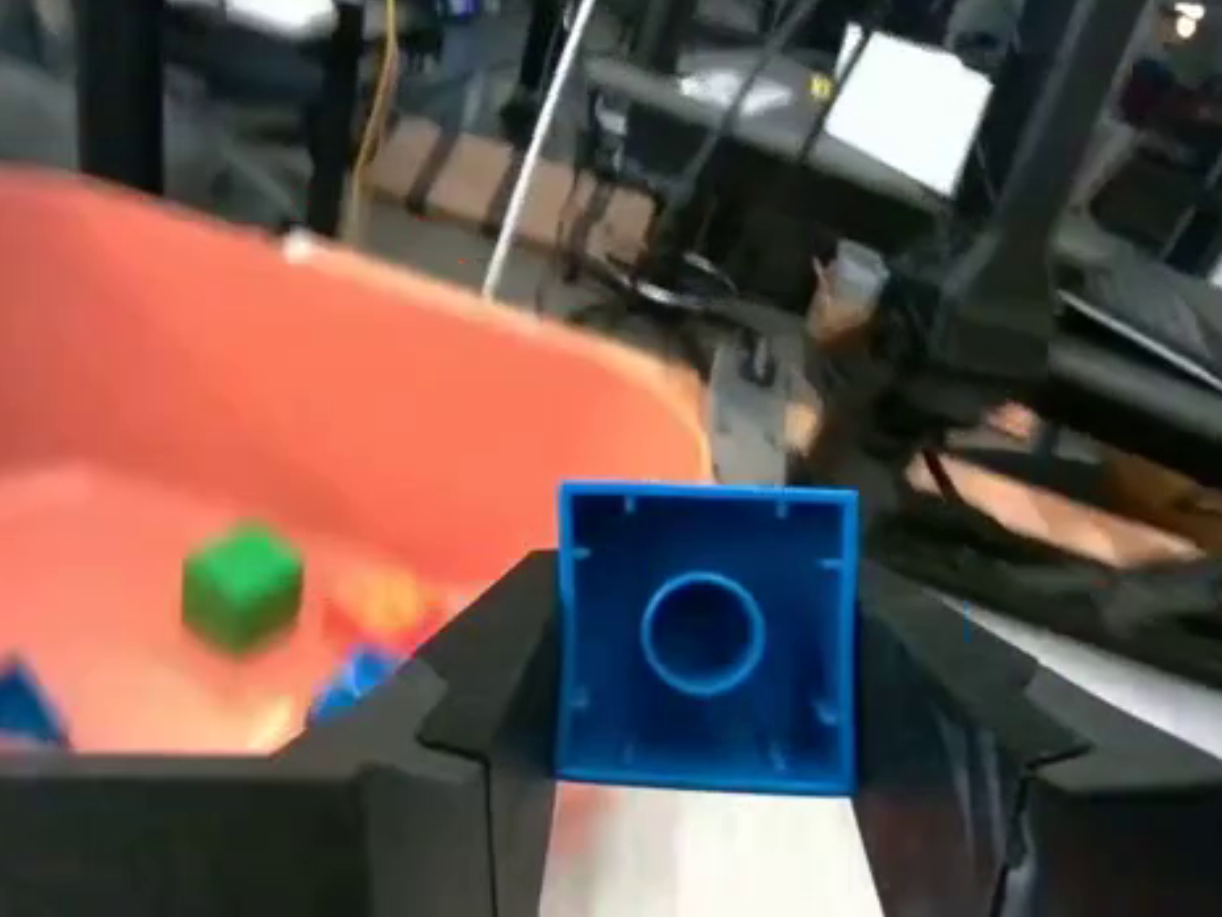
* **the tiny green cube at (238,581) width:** 3.8 cm.
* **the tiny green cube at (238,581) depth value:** 28.2 cm.
